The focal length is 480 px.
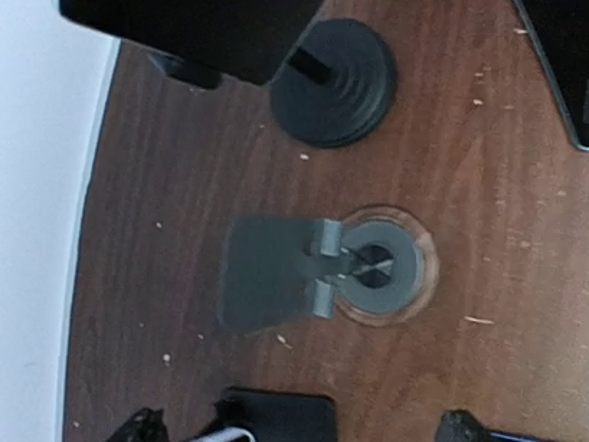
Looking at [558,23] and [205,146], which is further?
[205,146]

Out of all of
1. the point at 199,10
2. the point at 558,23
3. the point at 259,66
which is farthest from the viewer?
the point at 558,23

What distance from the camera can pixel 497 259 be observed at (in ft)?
1.089

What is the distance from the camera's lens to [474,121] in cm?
34.3

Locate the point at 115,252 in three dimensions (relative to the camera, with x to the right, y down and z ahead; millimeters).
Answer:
(-202, 38, 524)

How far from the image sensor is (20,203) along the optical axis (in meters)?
0.515

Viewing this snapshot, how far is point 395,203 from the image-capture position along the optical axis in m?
0.372

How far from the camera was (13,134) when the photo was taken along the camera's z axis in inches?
19.18

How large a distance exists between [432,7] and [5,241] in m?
0.519

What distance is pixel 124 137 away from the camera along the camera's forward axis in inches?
20.75

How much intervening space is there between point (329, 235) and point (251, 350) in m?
0.160

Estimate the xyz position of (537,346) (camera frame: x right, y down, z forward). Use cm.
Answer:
(17.5, 9.3, 31.4)

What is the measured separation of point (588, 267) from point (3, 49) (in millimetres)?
595

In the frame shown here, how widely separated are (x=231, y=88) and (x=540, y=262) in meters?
0.317

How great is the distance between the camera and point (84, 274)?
0.553 meters

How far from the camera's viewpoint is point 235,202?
0.445 meters

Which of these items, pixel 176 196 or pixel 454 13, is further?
pixel 176 196

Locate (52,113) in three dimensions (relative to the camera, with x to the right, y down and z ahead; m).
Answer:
(-0.292, -0.126, 0.524)

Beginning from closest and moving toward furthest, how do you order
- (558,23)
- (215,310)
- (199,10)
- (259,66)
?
1. (199,10)
2. (259,66)
3. (558,23)
4. (215,310)

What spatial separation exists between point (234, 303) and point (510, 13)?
0.967 ft

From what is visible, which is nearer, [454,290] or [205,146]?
[454,290]

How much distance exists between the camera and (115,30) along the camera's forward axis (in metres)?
0.174

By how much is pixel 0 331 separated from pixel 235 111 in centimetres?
39.8
